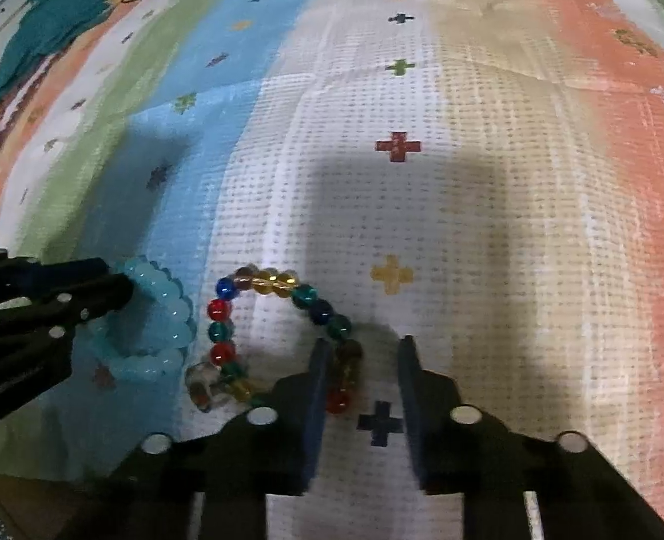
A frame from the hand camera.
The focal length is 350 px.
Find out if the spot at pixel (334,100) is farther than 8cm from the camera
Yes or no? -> Yes.
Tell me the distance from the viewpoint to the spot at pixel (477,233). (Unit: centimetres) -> 12.8cm.
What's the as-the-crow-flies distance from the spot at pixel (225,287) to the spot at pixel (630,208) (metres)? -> 0.185m.
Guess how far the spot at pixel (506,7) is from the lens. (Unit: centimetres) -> 18.7cm.
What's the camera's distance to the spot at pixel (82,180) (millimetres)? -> 212mm.
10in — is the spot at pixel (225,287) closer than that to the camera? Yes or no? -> Yes.
